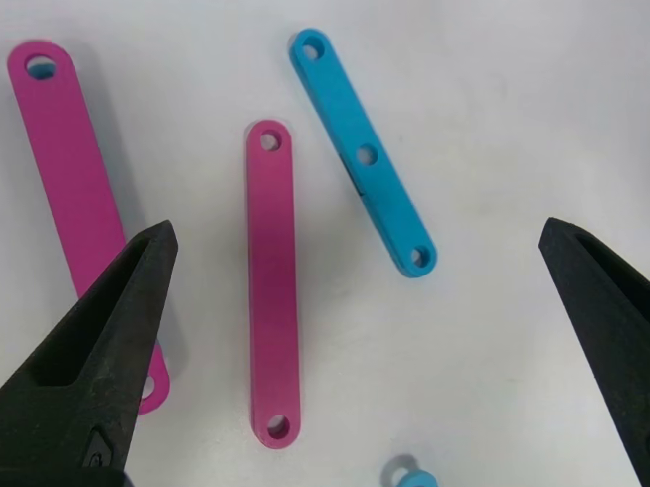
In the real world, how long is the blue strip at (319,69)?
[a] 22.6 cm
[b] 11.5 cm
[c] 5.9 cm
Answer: [b]
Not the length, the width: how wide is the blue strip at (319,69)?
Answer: 1.8 cm
